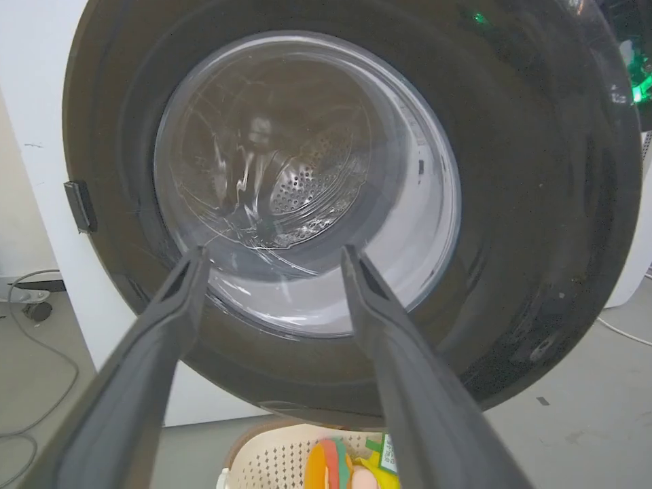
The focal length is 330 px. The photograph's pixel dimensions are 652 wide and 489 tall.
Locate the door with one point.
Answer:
(529, 204)

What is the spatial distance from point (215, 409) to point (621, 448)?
0.74 meters

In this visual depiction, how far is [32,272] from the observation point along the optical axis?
34.97 inches

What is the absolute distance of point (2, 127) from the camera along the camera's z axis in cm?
69.8

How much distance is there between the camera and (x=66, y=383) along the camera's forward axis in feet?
2.19

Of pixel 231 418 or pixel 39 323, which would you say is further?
pixel 39 323

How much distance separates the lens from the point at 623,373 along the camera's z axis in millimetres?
800

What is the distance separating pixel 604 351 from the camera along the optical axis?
2.817 feet

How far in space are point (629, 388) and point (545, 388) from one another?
0.18 m

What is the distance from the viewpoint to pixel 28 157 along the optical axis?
1.073ft

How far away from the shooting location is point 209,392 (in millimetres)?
555

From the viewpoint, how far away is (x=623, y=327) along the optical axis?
36.83 inches

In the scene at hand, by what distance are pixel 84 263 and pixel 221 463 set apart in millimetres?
407

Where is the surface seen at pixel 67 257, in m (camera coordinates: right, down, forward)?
(-0.338, 0.017, 0.390)

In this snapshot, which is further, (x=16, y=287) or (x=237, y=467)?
(x=16, y=287)

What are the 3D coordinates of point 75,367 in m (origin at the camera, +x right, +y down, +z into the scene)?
(-0.587, 0.293, 0.705)

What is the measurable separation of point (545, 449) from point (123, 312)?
0.76 m

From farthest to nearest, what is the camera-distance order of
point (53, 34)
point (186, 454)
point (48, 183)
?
point (186, 454) > point (48, 183) > point (53, 34)
